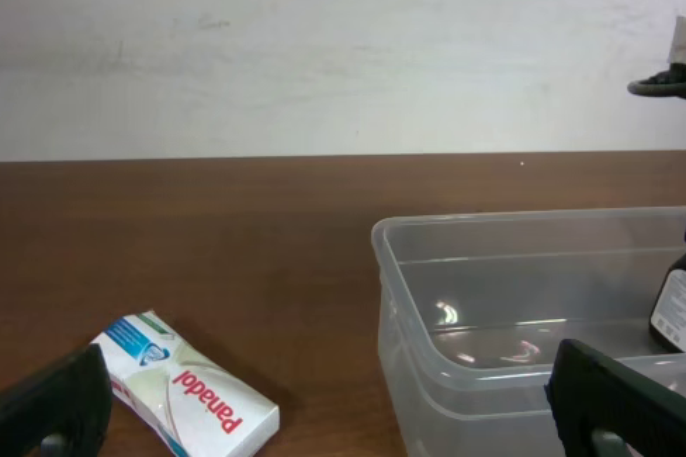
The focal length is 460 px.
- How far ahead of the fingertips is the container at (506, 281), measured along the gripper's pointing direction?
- 19.9 centimetres in the pointing direction.
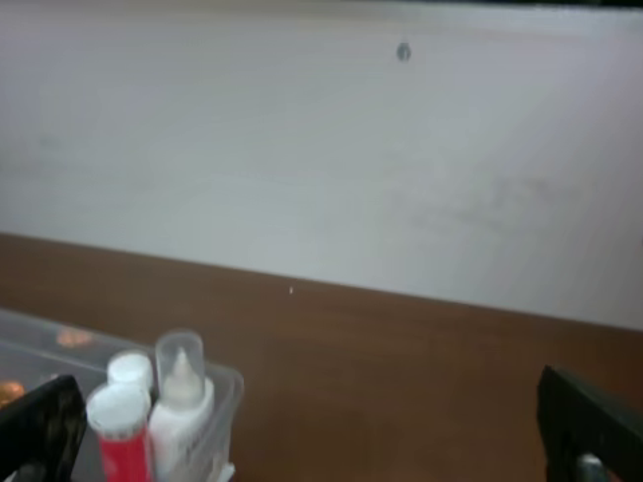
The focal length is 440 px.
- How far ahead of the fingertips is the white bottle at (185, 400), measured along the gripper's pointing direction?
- 14.6 centimetres in the pointing direction.
